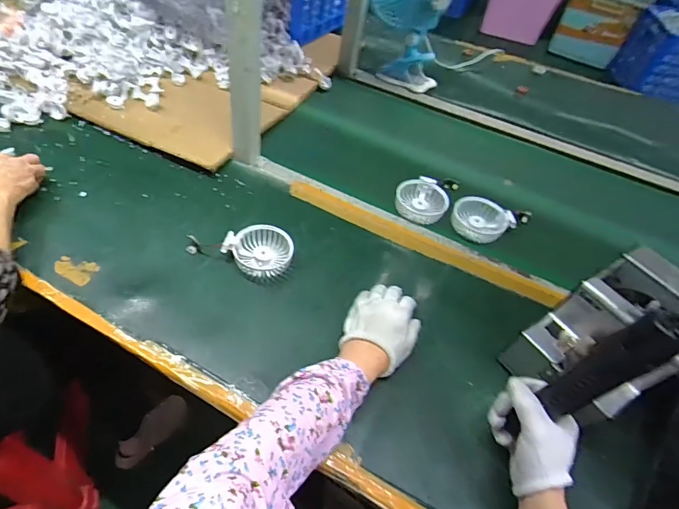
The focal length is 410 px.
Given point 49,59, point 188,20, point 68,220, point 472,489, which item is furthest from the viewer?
point 188,20

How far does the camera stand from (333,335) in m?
0.553

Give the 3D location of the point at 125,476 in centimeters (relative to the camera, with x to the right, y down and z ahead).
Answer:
(-56.1, 58.2, 98.9)

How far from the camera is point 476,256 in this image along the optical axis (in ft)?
2.216

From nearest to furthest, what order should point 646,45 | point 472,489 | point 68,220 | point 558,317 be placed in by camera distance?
point 472,489, point 558,317, point 68,220, point 646,45

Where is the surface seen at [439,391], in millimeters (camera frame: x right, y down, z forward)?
(126, 177, 529)

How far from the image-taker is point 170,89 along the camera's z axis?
84.6cm

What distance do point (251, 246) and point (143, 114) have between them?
1.275ft

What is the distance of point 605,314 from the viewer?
47.2 cm

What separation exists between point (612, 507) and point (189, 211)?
2.254 ft

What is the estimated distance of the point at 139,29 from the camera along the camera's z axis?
873 millimetres

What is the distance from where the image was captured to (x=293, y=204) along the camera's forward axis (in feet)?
2.341

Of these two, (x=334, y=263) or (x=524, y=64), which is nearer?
(x=334, y=263)

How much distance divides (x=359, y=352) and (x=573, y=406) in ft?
0.755

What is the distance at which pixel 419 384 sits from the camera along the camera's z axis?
535 millimetres

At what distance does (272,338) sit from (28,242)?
406mm

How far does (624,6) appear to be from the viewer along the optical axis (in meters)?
1.685

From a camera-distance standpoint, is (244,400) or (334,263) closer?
(244,400)

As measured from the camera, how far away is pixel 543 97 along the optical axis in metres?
1.120

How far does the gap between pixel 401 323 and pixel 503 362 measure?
14.6 cm

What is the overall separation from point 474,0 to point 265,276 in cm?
217.3

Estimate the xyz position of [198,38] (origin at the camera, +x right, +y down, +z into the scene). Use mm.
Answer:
(-306, -462, 888)
